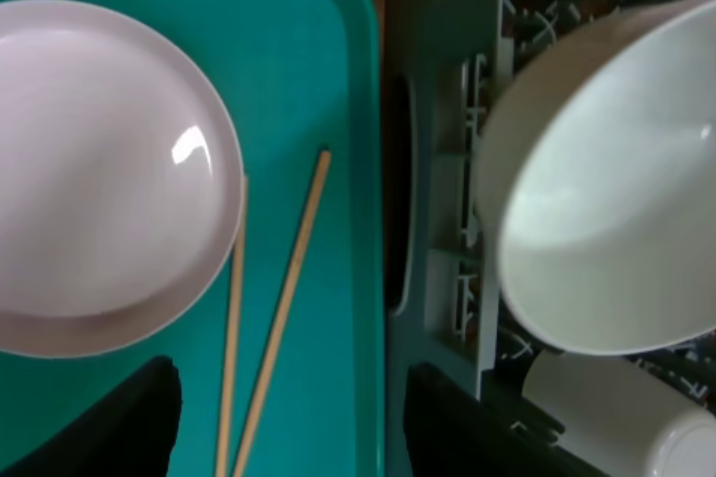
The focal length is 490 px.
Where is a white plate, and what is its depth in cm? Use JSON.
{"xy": [47, 168], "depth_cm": 26.3}
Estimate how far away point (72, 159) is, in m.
0.266
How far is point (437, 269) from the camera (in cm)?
27.7
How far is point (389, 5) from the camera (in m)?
0.306
